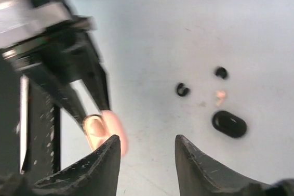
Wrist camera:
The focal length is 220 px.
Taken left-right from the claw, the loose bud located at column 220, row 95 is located 13.9 cm to the right.
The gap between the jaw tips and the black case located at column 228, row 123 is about 29.1 cm.
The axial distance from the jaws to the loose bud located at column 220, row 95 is 21.4 cm.
